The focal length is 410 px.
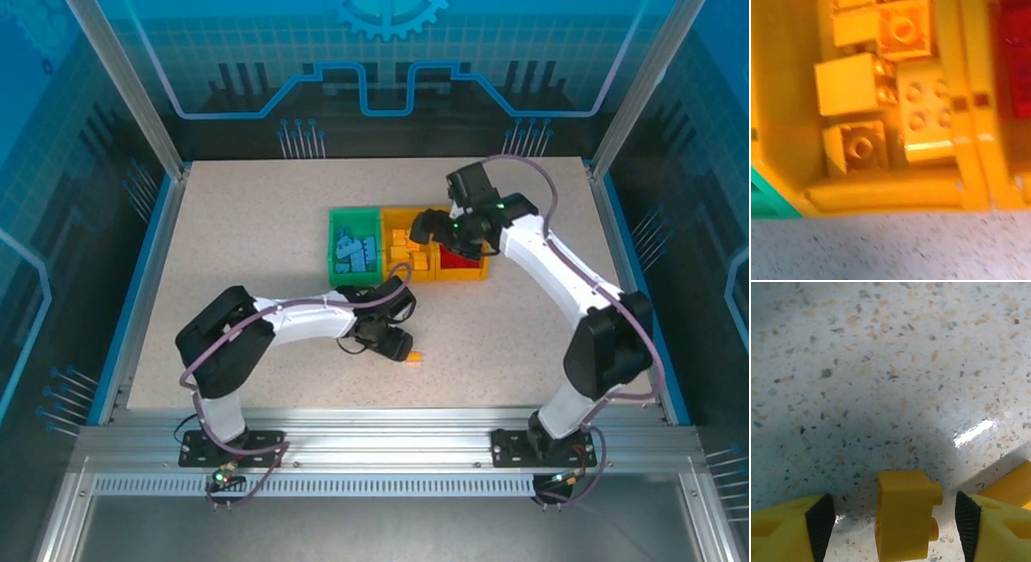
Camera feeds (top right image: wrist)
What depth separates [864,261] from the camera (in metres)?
0.283

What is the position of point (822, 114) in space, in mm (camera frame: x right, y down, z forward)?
(-43, -16, 252)

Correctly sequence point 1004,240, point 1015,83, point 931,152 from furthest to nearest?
point 1004,240, point 931,152, point 1015,83

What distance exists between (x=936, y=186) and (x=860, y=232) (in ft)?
0.289

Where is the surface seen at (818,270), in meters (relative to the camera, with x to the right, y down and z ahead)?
(-0.054, 0.098, 0.296)

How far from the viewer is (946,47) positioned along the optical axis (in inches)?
7.09

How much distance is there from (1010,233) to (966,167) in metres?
0.080

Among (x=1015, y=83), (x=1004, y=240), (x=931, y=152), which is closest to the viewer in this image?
(x=1015, y=83)

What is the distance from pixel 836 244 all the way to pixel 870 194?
7.7 cm

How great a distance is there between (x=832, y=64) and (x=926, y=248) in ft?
0.437

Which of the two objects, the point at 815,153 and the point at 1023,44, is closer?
the point at 1023,44

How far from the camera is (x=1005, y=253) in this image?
249mm

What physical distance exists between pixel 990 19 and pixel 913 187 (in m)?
0.095

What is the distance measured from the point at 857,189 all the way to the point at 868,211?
0.062ft

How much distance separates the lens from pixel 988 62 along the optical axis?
173 mm

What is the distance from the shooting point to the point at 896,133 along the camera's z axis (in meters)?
0.263

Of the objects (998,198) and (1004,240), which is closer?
(998,198)

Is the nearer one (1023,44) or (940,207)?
(1023,44)

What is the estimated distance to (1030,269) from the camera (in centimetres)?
24.4

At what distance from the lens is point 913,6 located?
0.243 meters

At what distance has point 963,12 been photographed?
0.176 meters

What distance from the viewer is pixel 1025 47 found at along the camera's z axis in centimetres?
20.2

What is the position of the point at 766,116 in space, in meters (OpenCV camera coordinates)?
(-0.070, -0.013, 0.223)
